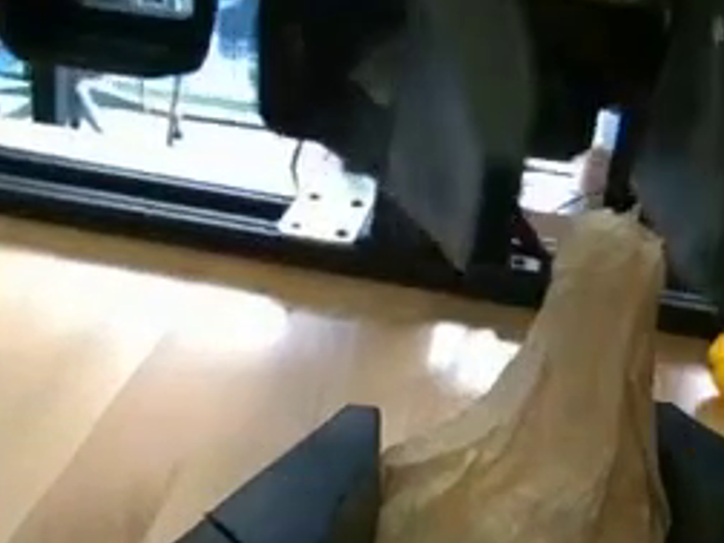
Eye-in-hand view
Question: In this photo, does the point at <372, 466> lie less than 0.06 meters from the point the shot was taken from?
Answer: nope

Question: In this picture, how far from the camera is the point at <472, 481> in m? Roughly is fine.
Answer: 0.09 meters

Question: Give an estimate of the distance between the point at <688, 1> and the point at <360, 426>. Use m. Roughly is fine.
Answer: 0.08 meters

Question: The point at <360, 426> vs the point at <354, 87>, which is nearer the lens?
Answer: the point at <360, 426>

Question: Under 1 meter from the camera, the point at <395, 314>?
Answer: yep

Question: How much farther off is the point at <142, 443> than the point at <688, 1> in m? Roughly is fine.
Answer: 0.30 meters

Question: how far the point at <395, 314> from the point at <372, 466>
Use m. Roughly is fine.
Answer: 0.48 meters

